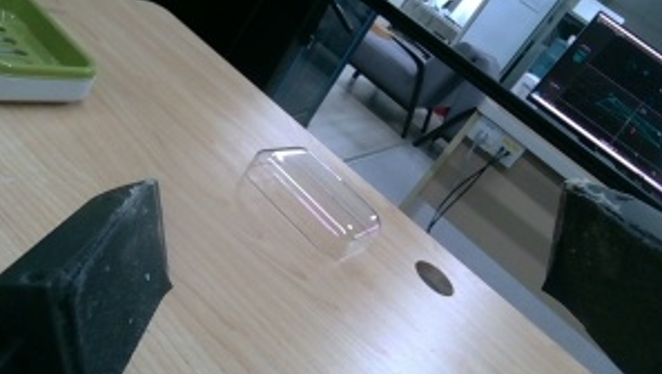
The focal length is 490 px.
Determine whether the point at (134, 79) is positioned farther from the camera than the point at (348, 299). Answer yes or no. yes
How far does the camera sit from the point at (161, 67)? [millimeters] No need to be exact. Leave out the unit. 553
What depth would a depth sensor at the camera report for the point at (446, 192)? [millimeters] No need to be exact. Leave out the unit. 2153
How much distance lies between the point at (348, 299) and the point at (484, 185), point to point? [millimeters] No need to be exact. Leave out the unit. 1834
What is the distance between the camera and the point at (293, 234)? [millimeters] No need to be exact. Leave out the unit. 418
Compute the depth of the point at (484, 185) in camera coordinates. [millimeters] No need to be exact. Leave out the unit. 2096
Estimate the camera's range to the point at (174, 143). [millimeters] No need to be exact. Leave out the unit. 434
